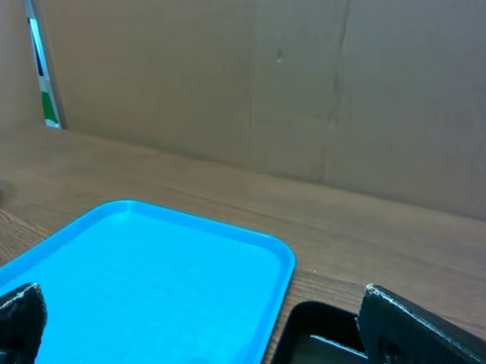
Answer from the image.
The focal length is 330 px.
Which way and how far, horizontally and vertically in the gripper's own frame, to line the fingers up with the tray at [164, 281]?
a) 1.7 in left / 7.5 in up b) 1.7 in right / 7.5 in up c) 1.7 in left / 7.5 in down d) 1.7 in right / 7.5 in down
c

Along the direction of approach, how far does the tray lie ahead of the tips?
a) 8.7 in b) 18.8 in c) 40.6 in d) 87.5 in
a

